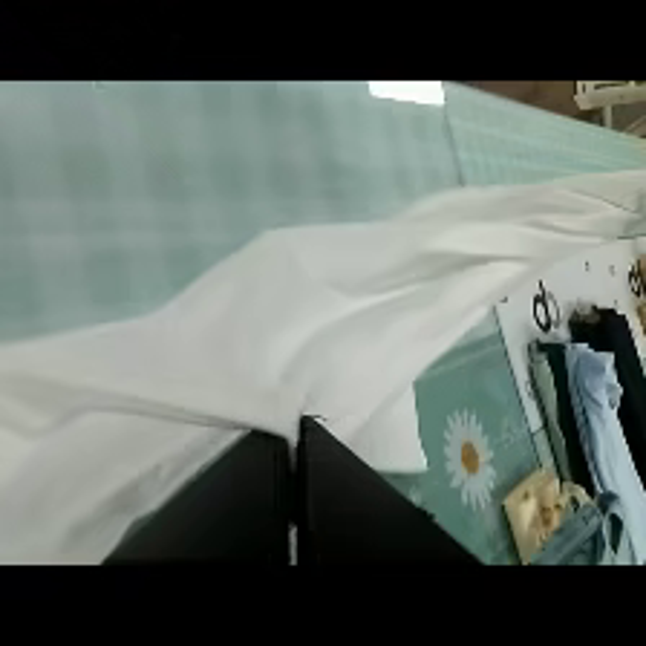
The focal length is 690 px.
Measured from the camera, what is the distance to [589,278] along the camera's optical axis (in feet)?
4.227

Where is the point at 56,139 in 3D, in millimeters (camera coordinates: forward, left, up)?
(511, 181, 144)

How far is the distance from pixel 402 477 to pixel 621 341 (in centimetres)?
62.2

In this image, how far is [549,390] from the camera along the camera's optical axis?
1028 millimetres

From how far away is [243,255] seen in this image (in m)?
0.615

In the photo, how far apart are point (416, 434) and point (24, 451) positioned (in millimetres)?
445

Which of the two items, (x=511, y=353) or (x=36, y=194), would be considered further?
(x=511, y=353)

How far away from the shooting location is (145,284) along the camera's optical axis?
552mm

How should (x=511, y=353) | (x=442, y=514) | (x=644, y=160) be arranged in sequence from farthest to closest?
(x=644, y=160) → (x=511, y=353) → (x=442, y=514)

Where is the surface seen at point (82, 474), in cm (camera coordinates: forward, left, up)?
(46.0, 14.5, -9.3)

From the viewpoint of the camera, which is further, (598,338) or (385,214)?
(598,338)

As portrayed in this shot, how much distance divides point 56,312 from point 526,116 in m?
0.999

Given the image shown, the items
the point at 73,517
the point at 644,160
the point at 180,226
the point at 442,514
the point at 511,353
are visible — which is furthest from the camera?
the point at 644,160

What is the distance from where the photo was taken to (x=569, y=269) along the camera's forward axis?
122.6cm

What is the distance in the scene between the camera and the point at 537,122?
1260 millimetres

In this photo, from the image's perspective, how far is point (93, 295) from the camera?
0.515m

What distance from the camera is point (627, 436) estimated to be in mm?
1124

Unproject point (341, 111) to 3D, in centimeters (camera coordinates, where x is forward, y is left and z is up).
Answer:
(79.6, -4.7, 25.7)

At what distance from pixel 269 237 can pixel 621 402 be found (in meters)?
0.768

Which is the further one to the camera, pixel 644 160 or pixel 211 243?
pixel 644 160

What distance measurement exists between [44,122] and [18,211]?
2.91 inches

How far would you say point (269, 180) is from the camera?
681mm
